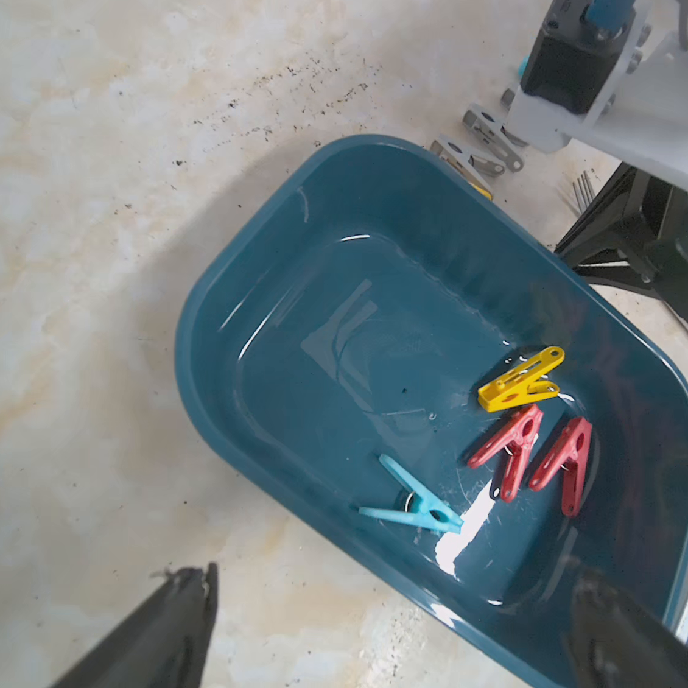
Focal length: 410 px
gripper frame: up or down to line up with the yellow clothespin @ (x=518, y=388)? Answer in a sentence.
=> For pointing at the yellow clothespin @ (x=518, y=388), the required vertical shift in the tool frame is down.
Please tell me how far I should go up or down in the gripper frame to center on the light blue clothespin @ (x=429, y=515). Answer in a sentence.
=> The up/down move of the end effector in its own frame that lines it up with the light blue clothespin @ (x=429, y=515) is 8.0 centimetres down.
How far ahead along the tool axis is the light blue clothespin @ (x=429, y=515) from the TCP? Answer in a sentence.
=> For the fingertips to be even with the light blue clothespin @ (x=429, y=515), the arm must advance 8.8 centimetres.
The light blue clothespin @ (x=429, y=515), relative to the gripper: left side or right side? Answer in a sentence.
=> To grasp the light blue clothespin @ (x=429, y=515), the jaws have to slide right.
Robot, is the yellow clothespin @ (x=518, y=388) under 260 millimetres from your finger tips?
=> Yes.
